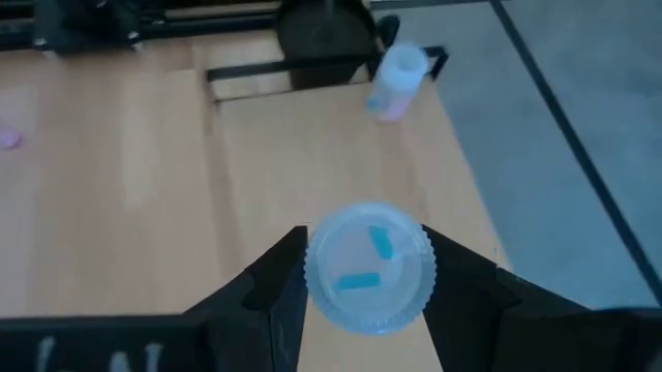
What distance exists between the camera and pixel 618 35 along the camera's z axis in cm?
189.7

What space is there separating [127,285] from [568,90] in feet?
6.723

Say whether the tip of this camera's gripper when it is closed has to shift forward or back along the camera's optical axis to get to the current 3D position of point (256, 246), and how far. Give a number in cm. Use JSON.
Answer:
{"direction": "forward", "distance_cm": 12.8}

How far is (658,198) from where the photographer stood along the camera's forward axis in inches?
59.81

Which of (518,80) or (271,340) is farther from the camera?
(518,80)

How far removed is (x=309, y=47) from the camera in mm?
383

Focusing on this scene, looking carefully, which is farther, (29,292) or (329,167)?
(29,292)

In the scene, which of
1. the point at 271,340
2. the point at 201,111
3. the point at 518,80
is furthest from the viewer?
the point at 518,80

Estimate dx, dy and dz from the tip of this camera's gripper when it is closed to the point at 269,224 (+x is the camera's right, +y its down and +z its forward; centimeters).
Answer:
(-5.6, 1.1, 13.5)

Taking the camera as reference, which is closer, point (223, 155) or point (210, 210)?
point (223, 155)

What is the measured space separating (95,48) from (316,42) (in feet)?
0.968

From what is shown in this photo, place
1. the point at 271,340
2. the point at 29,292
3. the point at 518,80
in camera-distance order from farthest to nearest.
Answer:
the point at 518,80, the point at 29,292, the point at 271,340

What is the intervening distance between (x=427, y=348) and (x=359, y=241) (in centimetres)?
18.4

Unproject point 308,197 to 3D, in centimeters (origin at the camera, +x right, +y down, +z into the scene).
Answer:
(-1.8, 1.0, 25.5)

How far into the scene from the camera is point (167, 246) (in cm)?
37.1

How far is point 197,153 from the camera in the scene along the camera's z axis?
414 millimetres

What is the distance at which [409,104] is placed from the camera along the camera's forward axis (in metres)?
0.294

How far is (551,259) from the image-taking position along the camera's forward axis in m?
1.318

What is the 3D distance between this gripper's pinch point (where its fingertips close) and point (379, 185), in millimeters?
160

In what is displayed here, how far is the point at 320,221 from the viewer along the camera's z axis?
0.817 ft

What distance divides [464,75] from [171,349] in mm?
1789

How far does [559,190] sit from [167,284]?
1.597 meters

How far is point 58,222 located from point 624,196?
1984 mm

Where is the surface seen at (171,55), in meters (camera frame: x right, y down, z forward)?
(-0.224, -0.180, 0.460)

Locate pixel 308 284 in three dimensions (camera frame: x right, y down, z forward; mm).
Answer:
(-6, 24, 81)

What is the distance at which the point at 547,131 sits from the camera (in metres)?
1.554

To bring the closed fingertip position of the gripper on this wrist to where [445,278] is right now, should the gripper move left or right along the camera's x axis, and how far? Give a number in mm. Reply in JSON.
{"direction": "right", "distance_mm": 17}
